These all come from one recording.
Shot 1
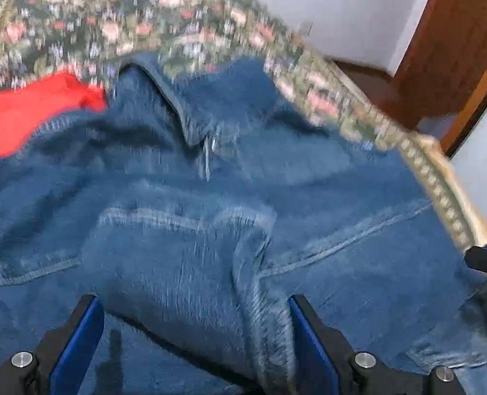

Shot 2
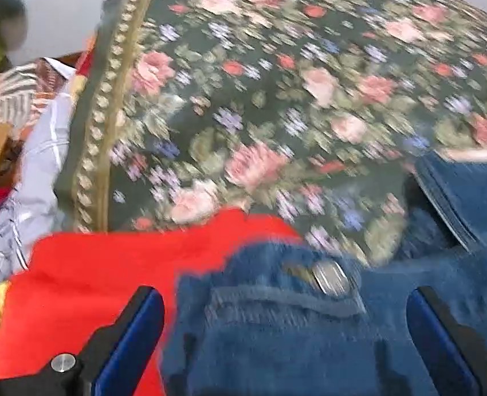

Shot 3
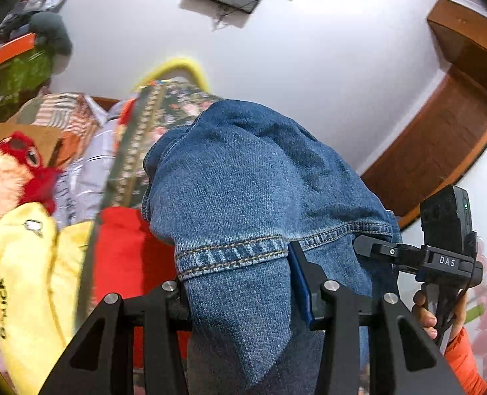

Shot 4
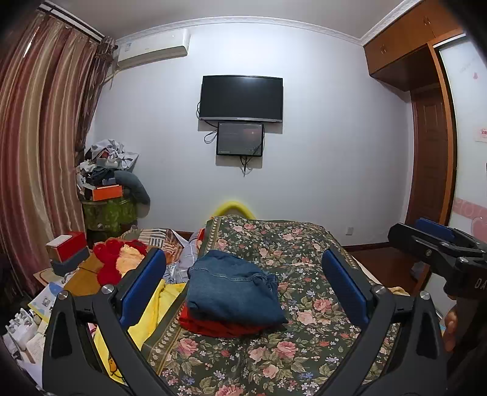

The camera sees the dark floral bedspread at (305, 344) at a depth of 305 millimeters.
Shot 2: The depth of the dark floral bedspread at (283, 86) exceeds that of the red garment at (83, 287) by 180 millimeters.
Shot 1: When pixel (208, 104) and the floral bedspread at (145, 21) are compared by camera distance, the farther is the floral bedspread at (145, 21).
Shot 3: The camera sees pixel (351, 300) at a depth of 65 millimeters.
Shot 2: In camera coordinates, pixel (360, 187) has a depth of 272 millimeters.
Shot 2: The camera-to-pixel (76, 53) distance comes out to 677 millimeters.
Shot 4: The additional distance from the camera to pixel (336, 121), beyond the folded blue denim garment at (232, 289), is 1151 millimeters.
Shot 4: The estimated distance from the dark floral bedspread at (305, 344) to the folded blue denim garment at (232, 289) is 226 millimeters.
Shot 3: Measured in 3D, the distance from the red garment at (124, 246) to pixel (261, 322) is 241 millimeters.
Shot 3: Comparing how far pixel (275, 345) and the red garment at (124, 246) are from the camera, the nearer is pixel (275, 345).
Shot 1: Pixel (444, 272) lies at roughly 232 millimeters from the camera.
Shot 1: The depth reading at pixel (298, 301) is 106 millimeters.
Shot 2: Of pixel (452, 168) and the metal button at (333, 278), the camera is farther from pixel (452, 168).
